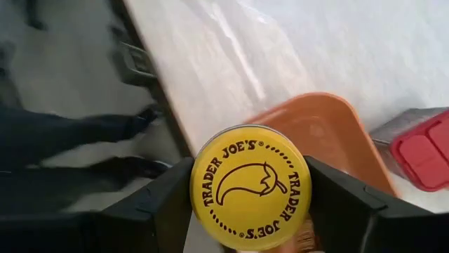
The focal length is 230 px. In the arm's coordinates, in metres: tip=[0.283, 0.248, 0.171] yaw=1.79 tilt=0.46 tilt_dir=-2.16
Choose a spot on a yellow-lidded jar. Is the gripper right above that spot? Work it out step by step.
Yellow-lidded jar: pixel (250, 184)
Spot straight below the gripper: (249, 166)
Offset right in the image: about 0.005 m
Offset up in the image: about -0.003 m
Image right, in the arm's axes = (cos(yaw), sin(yaw)) = (cos(1.79), sin(1.79)) = (-0.217, 0.976)
Image up, in the arm's axes = (-sin(yaw), cos(yaw)) = (-0.976, -0.217)
Move = offset right * image right + offset up * image up = 0.005 * (-0.217, 0.976) + (-0.003) * (-0.976, -0.217) = (0.002, 0.006) m
Goal = tip + move = (0.283, 0.248) + (0.002, 0.006) = (0.285, 0.254) m
Length of the move = sqrt(0.002^2 + 0.006^2) = 0.006 m
Lined up (within 0.02 m)? 0.006 < 0.02, so yes
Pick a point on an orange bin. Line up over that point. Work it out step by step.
Orange bin: pixel (330, 133)
Spot straight below the gripper: (249, 166)
Offset right in the image: about 0.053 m
Offset up in the image: about 0.006 m
Image right, in the arm's axes = (cos(yaw), sin(yaw)) = (cos(1.79), sin(1.79)) = (-0.217, 0.976)
Image up, in the arm's axes = (-sin(yaw), cos(yaw)) = (-0.976, -0.217)
Move = offset right * image right + offset up * image up = 0.053 * (-0.217, 0.976) + 0.006 * (-0.976, -0.217) = (-0.017, 0.050) m
Goal = tip + move = (0.283, 0.248) + (-0.017, 0.050) = (0.266, 0.298) m
Length of the move = sqrt((-0.017)^2 + 0.050^2) = 0.053 m
Already lined up (within 0.02 m)? 0.053 >= 0.02, so no
